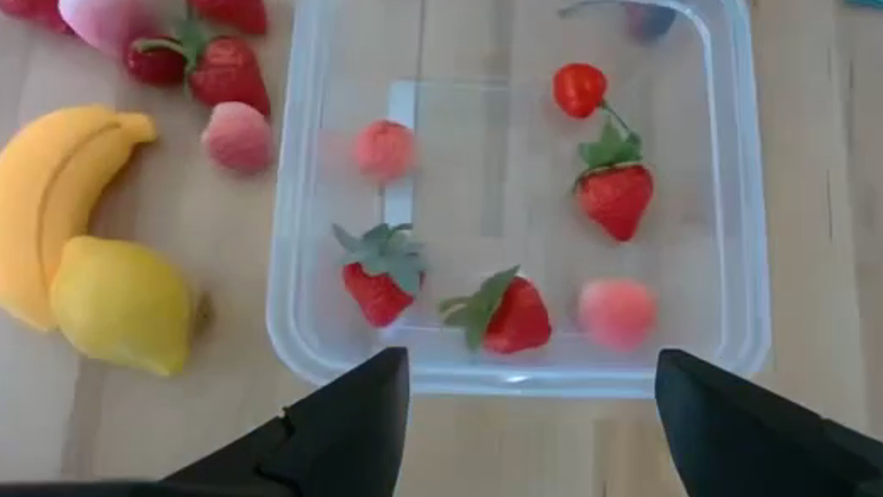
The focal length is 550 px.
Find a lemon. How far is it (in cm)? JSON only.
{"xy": [127, 306], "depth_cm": 20.1}
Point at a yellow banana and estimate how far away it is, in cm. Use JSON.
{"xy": [32, 205], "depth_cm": 20.8}
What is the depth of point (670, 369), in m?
0.100
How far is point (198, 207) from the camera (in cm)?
24.2
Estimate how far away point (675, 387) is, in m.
0.097
